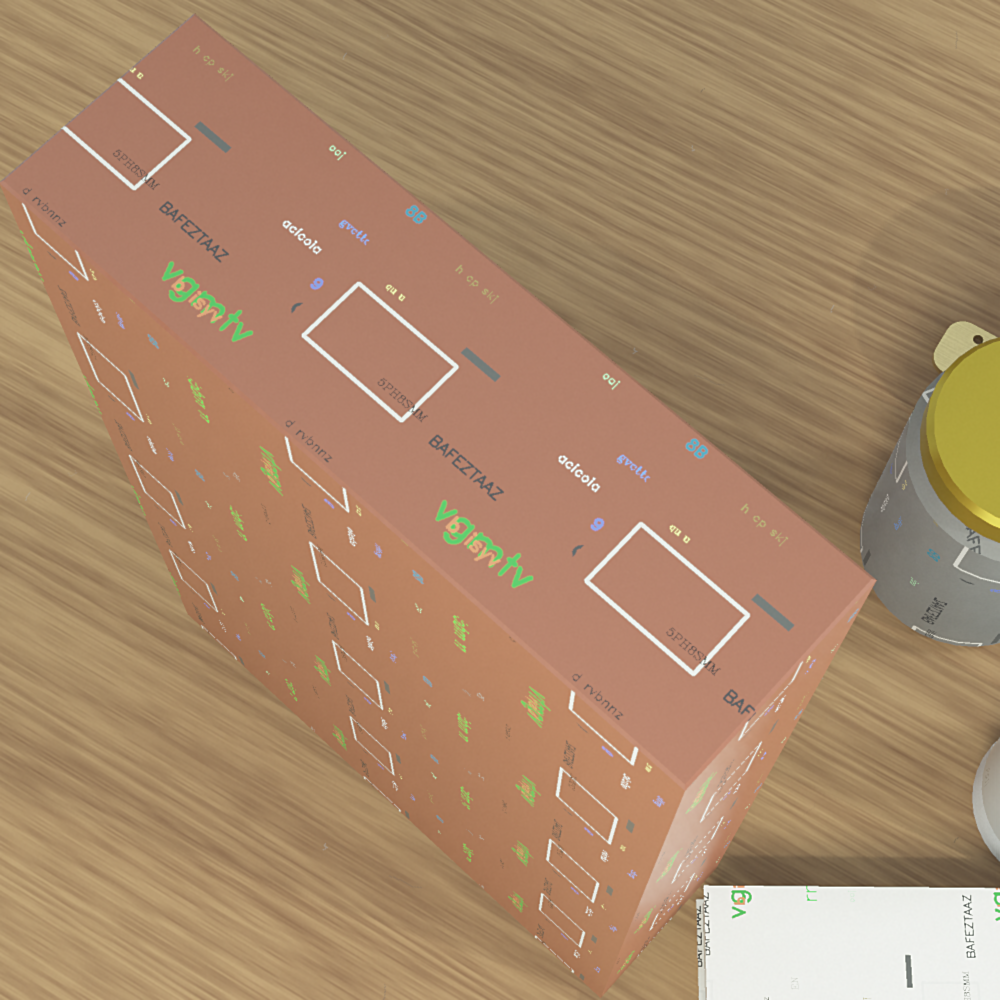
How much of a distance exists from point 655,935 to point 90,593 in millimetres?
235

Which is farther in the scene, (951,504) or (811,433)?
(811,433)

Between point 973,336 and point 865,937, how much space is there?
237mm

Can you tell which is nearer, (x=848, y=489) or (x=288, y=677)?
(x=288, y=677)

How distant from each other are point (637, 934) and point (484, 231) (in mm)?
302

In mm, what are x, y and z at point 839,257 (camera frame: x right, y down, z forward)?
(131, -93, 798)

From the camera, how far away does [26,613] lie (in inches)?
29.31

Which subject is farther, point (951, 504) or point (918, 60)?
point (918, 60)

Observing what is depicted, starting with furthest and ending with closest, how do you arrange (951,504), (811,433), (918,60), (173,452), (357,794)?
(918,60) → (811,433) → (357,794) → (951,504) → (173,452)

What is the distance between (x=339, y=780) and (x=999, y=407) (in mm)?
258

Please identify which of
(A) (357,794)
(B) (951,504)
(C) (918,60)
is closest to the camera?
(B) (951,504)

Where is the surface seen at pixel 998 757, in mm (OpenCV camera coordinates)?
(166, 86, 690)

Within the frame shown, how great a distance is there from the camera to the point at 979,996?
2.208 ft

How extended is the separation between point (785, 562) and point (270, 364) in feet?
0.378

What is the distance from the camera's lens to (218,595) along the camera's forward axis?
2.162 feet

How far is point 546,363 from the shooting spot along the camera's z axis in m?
0.438

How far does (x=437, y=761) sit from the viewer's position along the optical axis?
0.589 meters

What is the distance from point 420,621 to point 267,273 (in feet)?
0.282

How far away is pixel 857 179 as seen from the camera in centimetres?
81.0

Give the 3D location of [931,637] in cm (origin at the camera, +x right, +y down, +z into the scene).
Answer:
(15.3, 4.9, 73.7)

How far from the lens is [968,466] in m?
0.645

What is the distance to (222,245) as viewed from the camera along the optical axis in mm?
448

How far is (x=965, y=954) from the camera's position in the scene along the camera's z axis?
678mm
